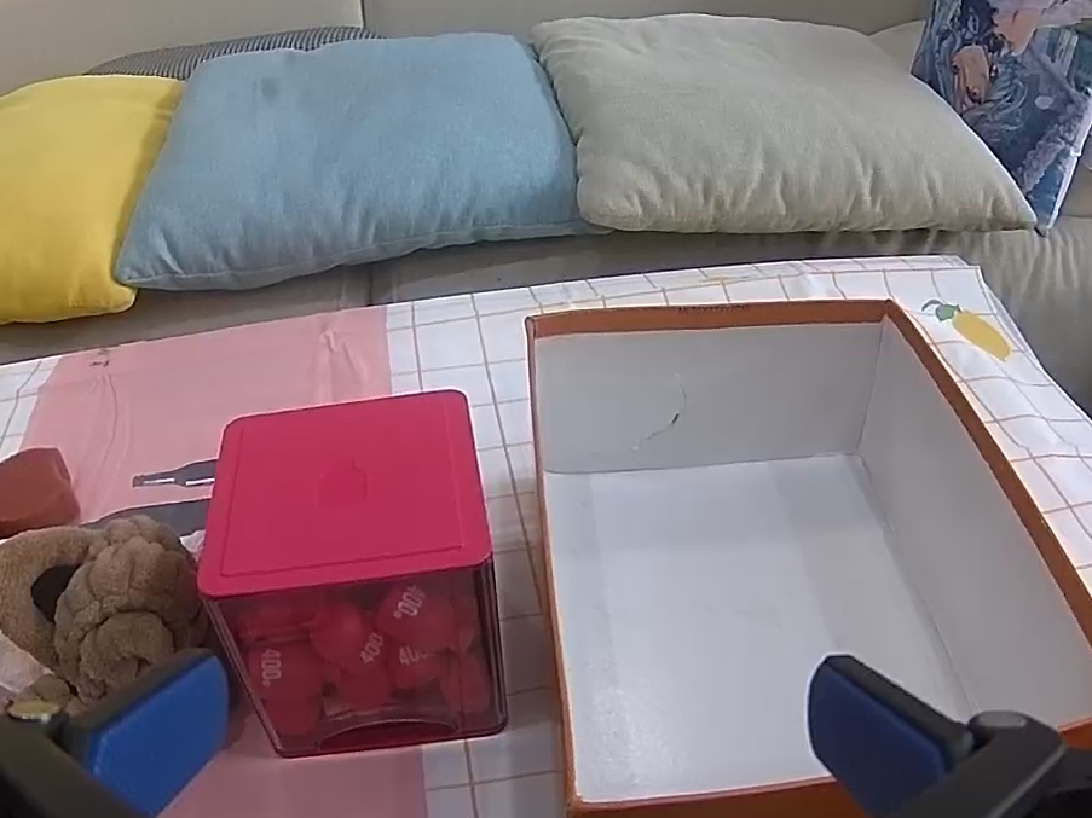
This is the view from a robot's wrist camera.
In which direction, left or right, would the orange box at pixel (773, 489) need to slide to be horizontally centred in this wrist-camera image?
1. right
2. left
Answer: 2
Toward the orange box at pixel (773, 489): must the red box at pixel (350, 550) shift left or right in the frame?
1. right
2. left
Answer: 1
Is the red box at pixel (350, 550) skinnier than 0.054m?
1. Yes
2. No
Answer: 2
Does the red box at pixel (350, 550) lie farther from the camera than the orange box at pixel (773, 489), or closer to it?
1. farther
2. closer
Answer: 2
